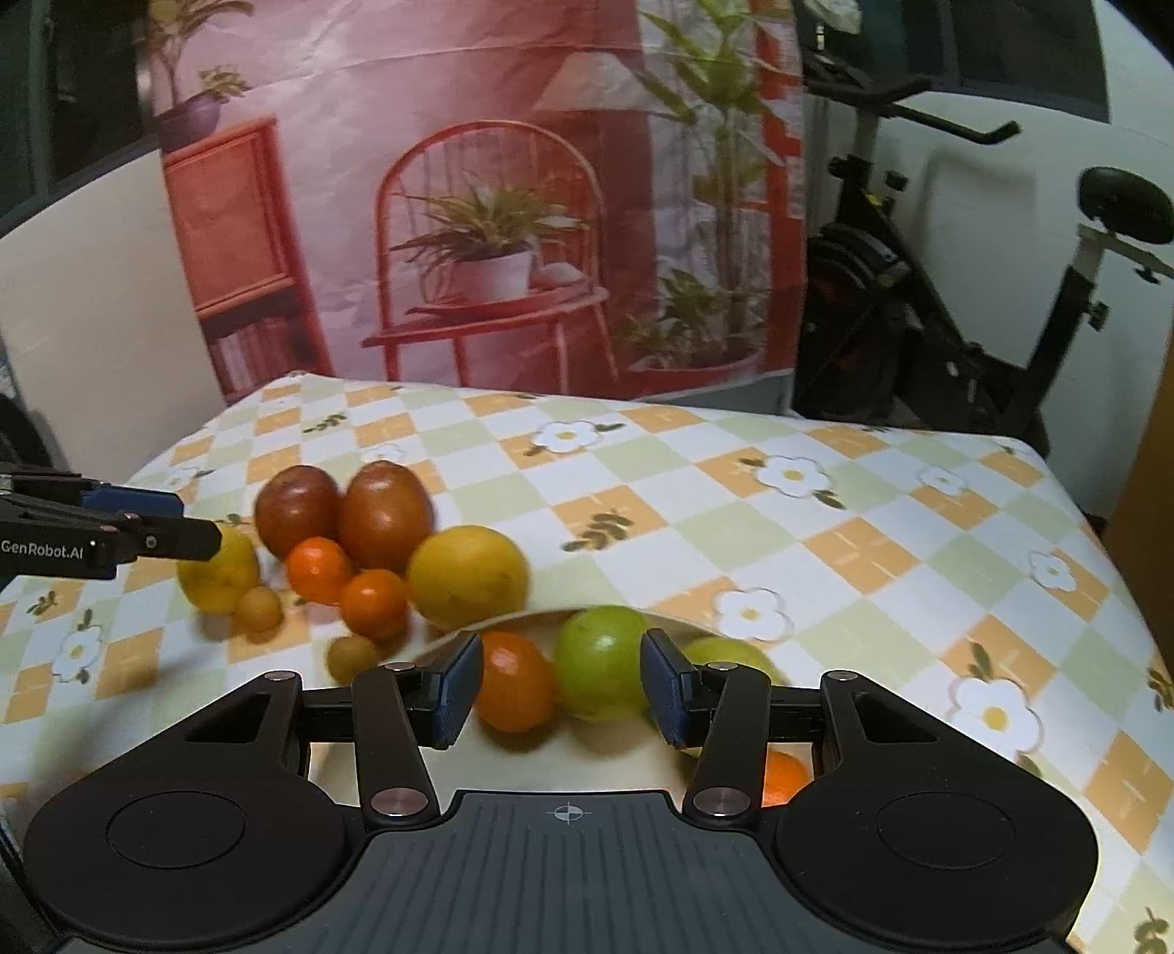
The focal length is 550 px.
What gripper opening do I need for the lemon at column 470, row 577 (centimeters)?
5.9 cm
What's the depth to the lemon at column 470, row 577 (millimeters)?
243 mm
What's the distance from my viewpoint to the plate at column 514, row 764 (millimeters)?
205 mm
